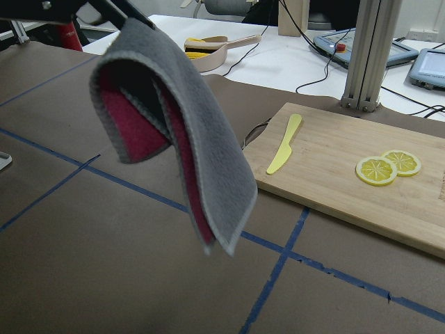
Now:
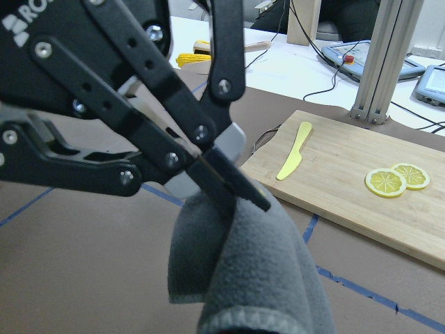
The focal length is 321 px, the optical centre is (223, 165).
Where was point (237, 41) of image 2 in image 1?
moved
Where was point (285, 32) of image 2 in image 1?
[276, 24]
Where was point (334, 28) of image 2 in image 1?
[326, 17]
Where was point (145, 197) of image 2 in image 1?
[136, 199]
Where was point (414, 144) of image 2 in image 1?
[406, 130]
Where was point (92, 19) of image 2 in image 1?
moved
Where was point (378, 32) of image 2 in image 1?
[362, 18]
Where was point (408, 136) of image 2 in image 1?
[399, 122]
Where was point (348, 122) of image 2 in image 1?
[338, 112]
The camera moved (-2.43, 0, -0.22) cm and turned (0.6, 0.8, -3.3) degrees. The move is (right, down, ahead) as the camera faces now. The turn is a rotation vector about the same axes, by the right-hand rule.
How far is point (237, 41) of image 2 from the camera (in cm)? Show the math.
Same point in image 1: it moved, so can't triangulate
Depth by eye ≈ 13.1 cm
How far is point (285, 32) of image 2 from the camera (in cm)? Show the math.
Same point in image 1: (276, 24)
Lens distortion: small
Without the rotation = (276, 24) rotated by (-0.6, -0.8, 3.3) degrees = (279, 31)
Shift in x = 279 - 285 = -6 px, too small to triangulate
Depth by eye ≈ 138.0 cm
